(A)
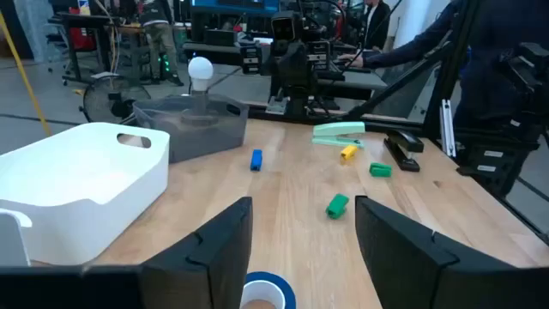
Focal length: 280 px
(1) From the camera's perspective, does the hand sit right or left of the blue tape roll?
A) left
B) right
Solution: B
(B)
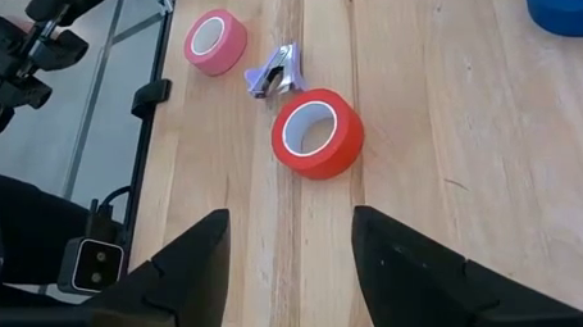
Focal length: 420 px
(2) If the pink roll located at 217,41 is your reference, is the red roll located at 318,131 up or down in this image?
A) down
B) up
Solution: A
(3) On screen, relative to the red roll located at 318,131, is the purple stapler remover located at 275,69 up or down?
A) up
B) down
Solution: A
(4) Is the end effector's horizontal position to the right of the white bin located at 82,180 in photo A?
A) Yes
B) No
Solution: A
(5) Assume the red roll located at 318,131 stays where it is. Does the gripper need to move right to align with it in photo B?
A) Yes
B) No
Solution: A
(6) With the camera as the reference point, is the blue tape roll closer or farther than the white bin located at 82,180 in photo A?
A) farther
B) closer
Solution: B
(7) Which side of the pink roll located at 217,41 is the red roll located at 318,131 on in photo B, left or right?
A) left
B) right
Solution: B
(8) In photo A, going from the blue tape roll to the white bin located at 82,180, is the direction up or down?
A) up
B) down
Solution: A
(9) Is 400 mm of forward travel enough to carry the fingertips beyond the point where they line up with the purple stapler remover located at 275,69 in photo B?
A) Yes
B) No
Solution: A
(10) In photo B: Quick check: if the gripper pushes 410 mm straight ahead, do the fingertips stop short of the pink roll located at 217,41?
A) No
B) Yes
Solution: A
